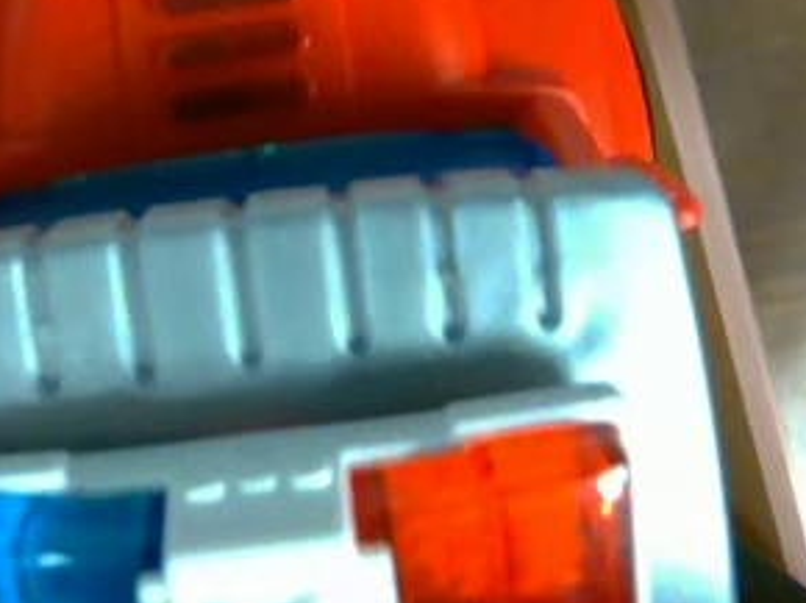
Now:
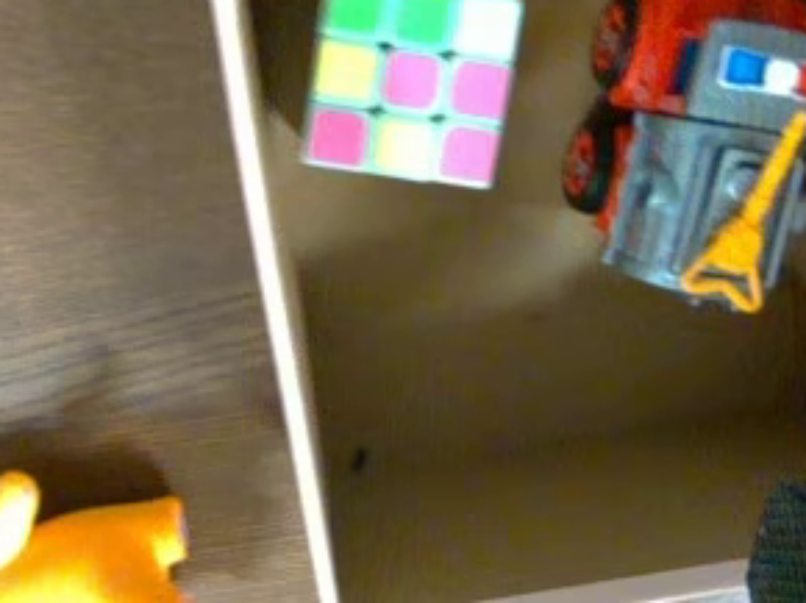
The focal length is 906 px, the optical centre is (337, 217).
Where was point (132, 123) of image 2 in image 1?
out of view
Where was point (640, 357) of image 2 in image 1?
hidden
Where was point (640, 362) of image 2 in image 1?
hidden
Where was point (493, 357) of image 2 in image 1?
hidden
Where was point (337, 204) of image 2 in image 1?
hidden
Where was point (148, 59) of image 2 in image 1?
out of view
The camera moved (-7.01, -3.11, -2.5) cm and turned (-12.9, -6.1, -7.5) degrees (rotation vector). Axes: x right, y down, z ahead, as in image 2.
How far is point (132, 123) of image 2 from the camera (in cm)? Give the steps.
In image 1: out of view, so can't triangulate
Estimated depth ≈ 32.4 cm
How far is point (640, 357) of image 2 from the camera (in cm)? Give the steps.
In image 1: hidden, so can't triangulate
Estimated depth ≈ 34.0 cm
